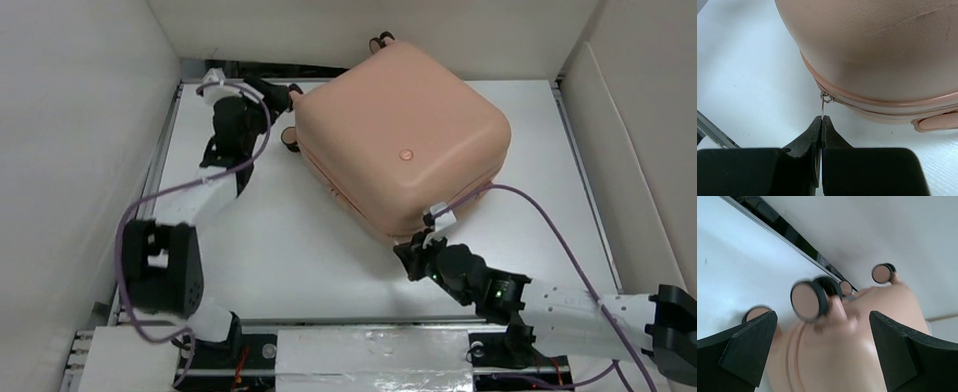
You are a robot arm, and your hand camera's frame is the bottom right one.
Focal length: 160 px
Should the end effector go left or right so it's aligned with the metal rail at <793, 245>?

Confirmed: left.

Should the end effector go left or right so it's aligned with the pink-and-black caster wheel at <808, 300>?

Confirmed: left.

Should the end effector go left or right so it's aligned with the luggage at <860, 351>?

Confirmed: right.

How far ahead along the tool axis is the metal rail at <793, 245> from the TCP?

Around 32.5 centimetres to go.

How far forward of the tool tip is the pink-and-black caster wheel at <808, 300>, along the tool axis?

Something like 2.3 centimetres.

